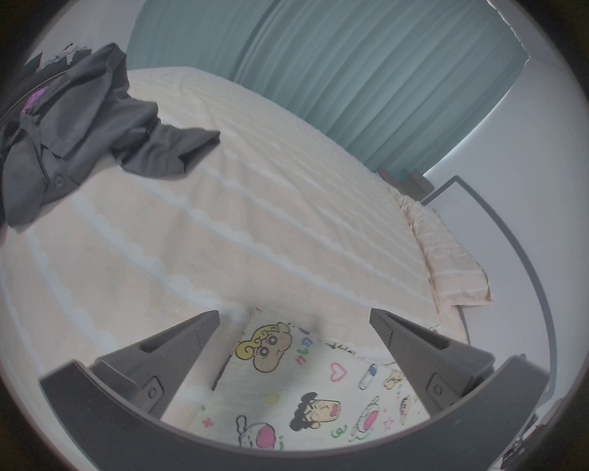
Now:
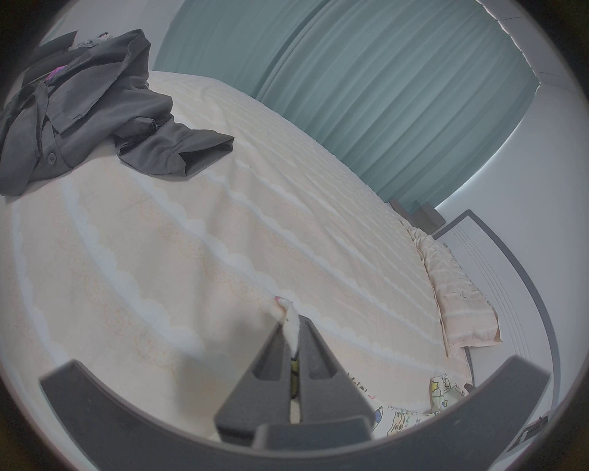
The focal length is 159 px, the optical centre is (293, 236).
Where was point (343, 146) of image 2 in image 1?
[327, 119]
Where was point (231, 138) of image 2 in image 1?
[218, 132]
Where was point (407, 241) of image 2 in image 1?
[395, 208]
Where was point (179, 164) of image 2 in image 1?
[178, 165]
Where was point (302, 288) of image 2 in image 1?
[293, 253]
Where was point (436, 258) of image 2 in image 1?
[424, 223]
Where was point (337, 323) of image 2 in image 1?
[325, 279]
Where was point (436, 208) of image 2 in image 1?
[424, 175]
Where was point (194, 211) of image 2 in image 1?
[198, 202]
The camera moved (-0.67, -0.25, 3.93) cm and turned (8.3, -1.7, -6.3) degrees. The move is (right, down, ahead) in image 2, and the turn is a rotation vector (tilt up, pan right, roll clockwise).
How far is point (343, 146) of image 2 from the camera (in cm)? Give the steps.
In image 1: (327, 119)
Lens distortion: too large to triangulate
Depth: about 109.3 cm
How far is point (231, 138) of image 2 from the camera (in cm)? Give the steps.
In image 1: (218, 132)
Lens distortion: too large to triangulate
Depth: about 21.9 cm
